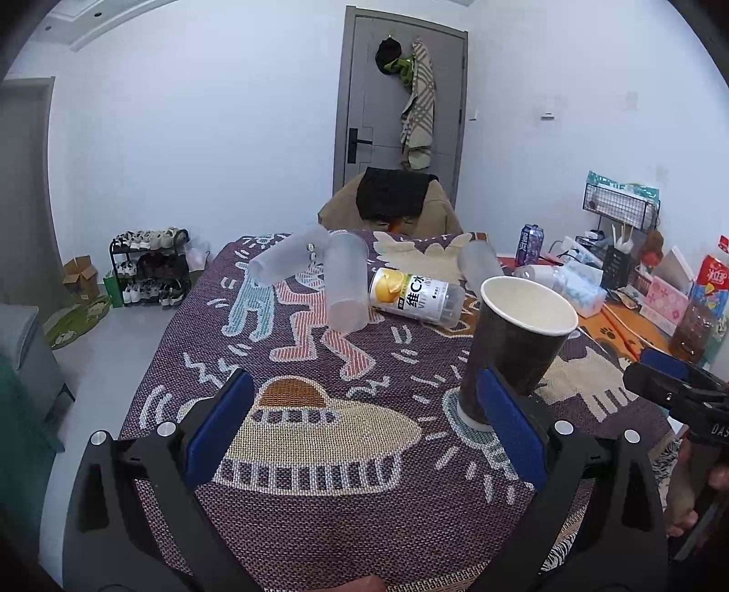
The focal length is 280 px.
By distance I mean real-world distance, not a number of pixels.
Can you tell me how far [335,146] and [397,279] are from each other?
155.3 cm

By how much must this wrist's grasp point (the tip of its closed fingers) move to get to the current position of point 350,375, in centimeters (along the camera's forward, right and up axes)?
(16.9, -1.5, -5.8)

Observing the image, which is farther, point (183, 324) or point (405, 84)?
point (405, 84)

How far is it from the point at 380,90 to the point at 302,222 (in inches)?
41.35

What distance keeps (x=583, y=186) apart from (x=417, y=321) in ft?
3.40

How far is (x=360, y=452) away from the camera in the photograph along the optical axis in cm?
21.5

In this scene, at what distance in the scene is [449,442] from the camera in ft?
0.74

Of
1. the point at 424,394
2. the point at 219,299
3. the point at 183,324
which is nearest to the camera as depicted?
the point at 424,394

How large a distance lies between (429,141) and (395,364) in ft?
5.42

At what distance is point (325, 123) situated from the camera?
154.1 centimetres

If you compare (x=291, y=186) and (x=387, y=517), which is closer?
(x=387, y=517)

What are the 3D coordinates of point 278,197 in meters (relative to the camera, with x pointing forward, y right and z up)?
(1.713, -0.564, 0.622)

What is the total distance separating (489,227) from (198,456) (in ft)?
5.79

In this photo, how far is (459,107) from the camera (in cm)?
160.2

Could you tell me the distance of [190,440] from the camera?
6.1 cm

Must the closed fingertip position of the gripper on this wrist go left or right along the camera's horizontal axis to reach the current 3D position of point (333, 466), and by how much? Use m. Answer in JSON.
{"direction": "left", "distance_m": 0.025}

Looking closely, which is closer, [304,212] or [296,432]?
[296,432]

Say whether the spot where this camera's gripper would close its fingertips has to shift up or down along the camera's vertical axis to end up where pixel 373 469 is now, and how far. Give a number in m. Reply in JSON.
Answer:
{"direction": "down", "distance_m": 0.114}

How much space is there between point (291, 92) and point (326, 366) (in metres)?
1.78

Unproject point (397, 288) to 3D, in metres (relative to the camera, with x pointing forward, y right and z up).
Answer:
(0.384, 0.046, 0.005)

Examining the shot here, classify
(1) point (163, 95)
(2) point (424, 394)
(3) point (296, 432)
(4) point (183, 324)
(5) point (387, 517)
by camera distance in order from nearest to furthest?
(5) point (387, 517) → (3) point (296, 432) → (2) point (424, 394) → (4) point (183, 324) → (1) point (163, 95)

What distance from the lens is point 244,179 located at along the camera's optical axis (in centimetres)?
160.8

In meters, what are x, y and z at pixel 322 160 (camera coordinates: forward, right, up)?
(1.658, -0.271, 0.846)

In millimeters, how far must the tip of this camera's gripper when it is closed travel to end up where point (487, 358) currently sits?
117

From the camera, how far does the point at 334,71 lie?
137.3 centimetres

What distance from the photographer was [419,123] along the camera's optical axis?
1493mm

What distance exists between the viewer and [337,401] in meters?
0.27
